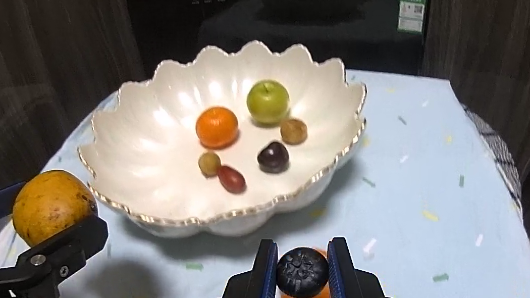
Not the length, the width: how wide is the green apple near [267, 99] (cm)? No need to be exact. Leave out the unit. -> 5
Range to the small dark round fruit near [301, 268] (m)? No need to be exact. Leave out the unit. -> 0.11
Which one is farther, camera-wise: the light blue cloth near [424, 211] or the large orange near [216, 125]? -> large orange
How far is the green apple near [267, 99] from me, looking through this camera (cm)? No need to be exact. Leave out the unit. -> 32
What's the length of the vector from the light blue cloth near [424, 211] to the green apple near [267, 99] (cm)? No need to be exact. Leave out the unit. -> 19
